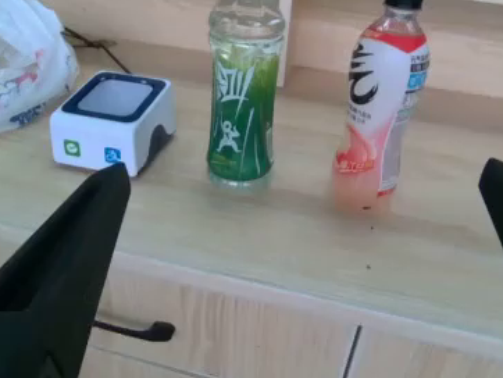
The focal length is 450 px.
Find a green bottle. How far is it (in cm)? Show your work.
Position in the image: (243, 77)
Endpoints: (213, 65), (279, 67)
Size in the image = √((279 − 213)² + (67 − 65)²) = 66 px
Actual size ≈ 5.7 cm
Distance = focal length × actual size ÷ size in the image = 450 × 5.7 ÷ 66 = 38.9 cm
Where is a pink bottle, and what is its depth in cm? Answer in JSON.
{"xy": [381, 96], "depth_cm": 37.0}
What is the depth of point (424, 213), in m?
0.482
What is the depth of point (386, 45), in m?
0.345
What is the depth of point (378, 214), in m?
0.472
